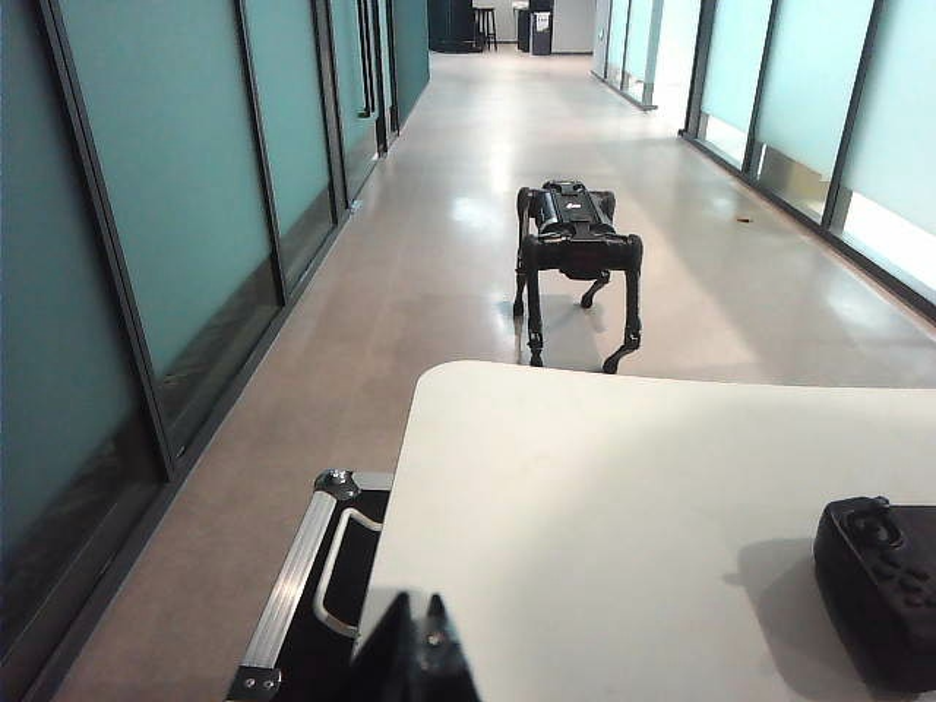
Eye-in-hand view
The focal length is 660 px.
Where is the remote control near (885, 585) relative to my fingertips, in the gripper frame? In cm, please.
21.5 cm right, 19.1 cm down, 17.8 cm forward
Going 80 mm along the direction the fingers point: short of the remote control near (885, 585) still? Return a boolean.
True
